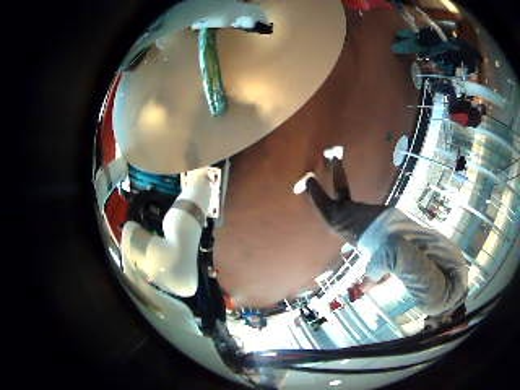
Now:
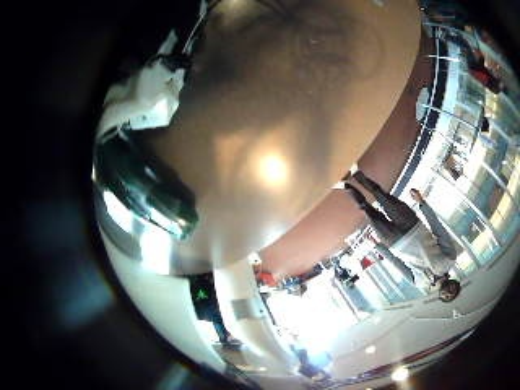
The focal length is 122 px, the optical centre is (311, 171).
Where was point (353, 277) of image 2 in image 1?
[320, 318]
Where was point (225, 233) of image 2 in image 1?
[223, 130]
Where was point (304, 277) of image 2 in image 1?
[266, 311]
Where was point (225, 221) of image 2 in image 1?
[227, 123]
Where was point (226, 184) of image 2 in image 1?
[237, 108]
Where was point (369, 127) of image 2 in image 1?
[287, 108]
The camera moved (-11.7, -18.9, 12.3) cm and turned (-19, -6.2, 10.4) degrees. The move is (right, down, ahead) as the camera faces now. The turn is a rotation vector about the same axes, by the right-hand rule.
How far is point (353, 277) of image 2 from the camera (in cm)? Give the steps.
Match in image 1: (320, 318)
Lens distortion: too large to triangulate
Estimated depth ≈ 298.8 cm
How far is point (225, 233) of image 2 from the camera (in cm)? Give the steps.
Match in image 1: (223, 130)
Lens distortion: too large to triangulate
Estimated depth ≈ 9.0 cm
